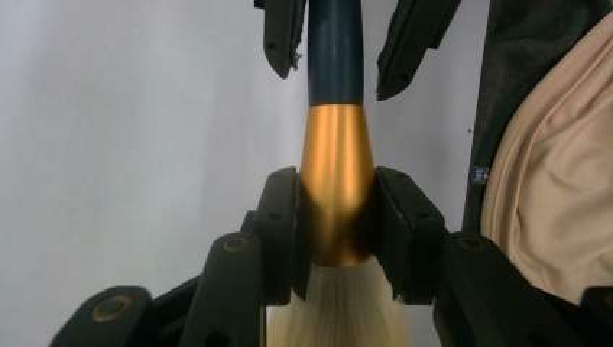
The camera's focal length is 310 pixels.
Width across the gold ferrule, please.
1.9cm.

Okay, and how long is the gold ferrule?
4.2cm.

